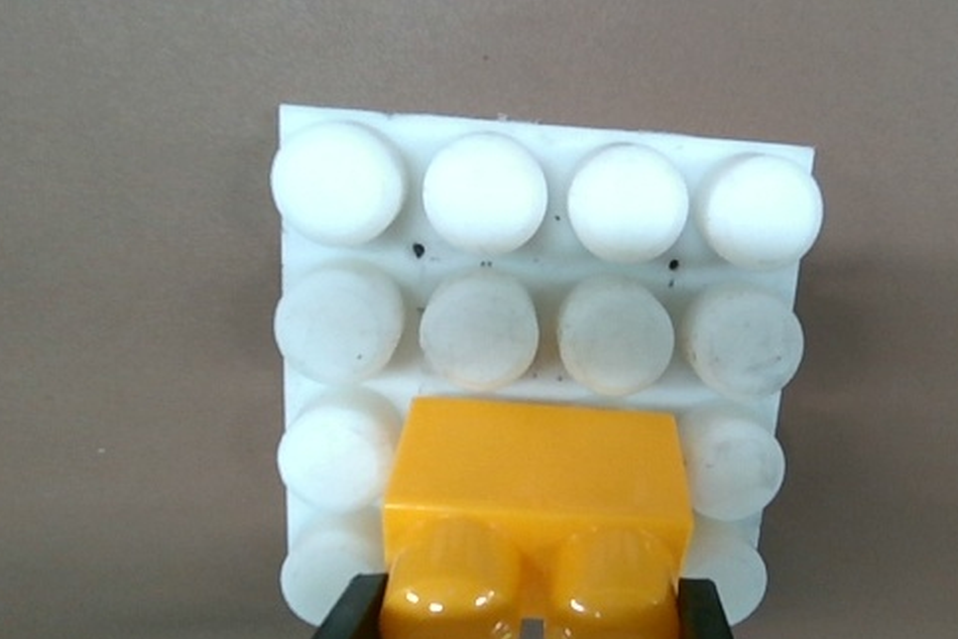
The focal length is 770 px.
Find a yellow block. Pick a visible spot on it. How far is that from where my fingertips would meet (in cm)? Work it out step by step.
Where the fingertips would meet: pixel (533, 614), depth ~ 16.4 cm
Yellow block: pixel (546, 512), depth ~ 15.1 cm
Forward = object depth - fingertip depth = 15.1 - 16.4 = -1.3 cm
Right of the fingertips ~ 0.3 cm
Down from the fingertips ~ -2.5 cm
Straight-line distance = sqrt(forward**2 + right**2 + down**2) = sqrt((-1.3)**2 + 0.3**2 + (-2.5)**2) = 2.8 cm
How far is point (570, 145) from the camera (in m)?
0.19
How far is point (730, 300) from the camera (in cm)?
18.6
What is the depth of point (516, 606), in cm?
14.2
